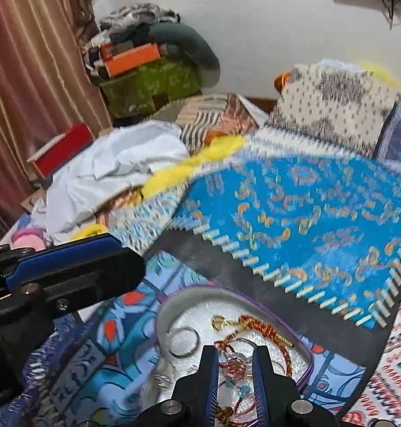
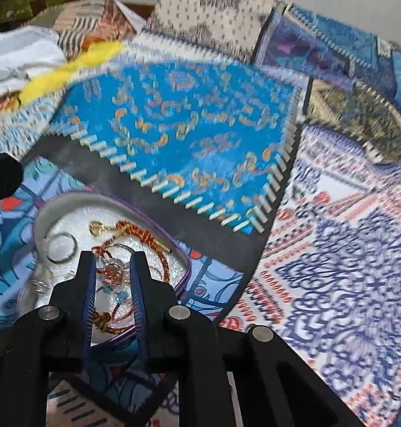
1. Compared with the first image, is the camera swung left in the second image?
No.
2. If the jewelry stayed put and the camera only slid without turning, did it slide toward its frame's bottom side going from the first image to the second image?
Yes.
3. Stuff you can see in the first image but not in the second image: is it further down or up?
Up.
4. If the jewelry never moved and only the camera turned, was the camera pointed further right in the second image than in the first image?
Yes.
